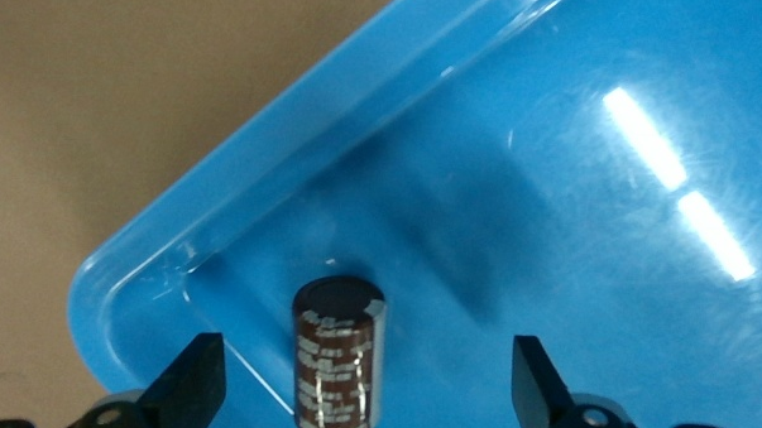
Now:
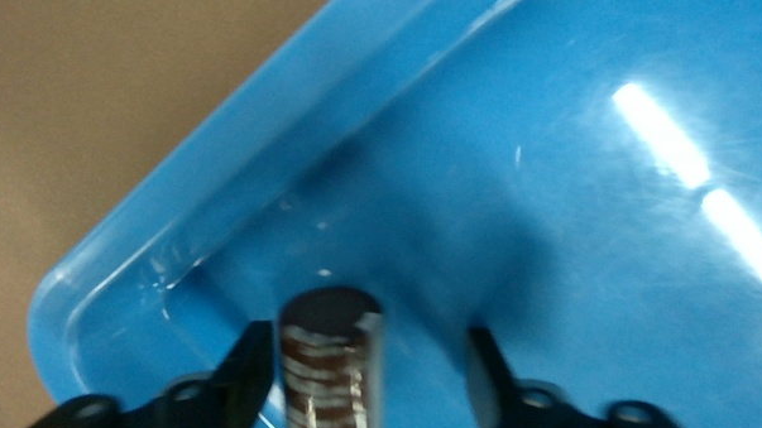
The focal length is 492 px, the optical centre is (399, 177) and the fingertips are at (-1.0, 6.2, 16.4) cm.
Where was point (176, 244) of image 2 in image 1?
[199, 234]
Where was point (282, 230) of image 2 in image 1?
[297, 223]
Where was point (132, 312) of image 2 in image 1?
[157, 293]
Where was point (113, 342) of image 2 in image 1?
[141, 320]
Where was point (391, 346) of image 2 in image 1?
[391, 329]
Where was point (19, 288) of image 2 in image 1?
[51, 265]
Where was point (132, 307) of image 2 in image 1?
[157, 289]
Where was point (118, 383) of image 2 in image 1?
[146, 354]
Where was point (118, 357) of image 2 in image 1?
[145, 333]
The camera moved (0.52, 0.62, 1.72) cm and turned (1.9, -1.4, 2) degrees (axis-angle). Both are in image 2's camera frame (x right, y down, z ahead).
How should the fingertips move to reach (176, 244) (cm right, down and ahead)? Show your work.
Match in image 1: (199, 234)
Lens distortion: small
Corrected for the turn = (199, 234) rotated by (-1.9, 1.4, -2) degrees = (214, 257)
Shift in x = 214 − 176 = 38 px
Pixels from centre = 214 − 399 = -185 px
Depth = (focal length × move right − pixels from centre × move ahead) / shift = (492 × 0.52 − (-185) × 1.72) / 38 = (255.84 − (-318.2)) / 38 = 574.04 / 38 = 15.1 cm
Right of the camera = (x − centre x) × depth / focal length = (176 − 399) × 15.1 / 492 = -6.8 cm
Down from the camera = (y − centre y) × depth / focal length = (244 − 177) × 15.1 / 492 = 2.1 cm
From the fingertips = (right, down, depth) − fingertips = (-6.8, 2.1, 15.1) − (-1.0, 6.2, 16.4) = (-5.8, -4.1, -1.3) cm
Would closing now pinch that exact spot? no
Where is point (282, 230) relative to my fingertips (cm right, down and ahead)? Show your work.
Match in image 1: (297, 223)
Lens distortion: small
Corrected for the turn = (297, 223) rotated by (-1.9, 1.4, -2) degrees = (311, 243)
Shift in x = 311 − 282 = 29 px
Pixels from centre = 311 − 399 = -88 px
Depth = (focal length × move right − pixels from centre × move ahead) / shift = (492 × 0.52 − (-88) × 1.72) / 29 = (255.84 − (-151.36)) / 29 = 407.2 / 29 = 14.0 cm
Right of the camera = (x − centre x) × depth / focal length = (282 − 399) × 14.0 / 492 = -3.3 cm
Down from the camera = (y − centre y) × depth / focal length = (230 − 177) × 14.0 / 492 = 1.5 cm
From the fingertips = (right, down, depth) − fingertips = (-3.3, 1.5, 14.0) − (-1.0, 6.2, 16.4) = (-2.3, -4.7, -2.4) cm
Would closing now pinch that exact spot? no
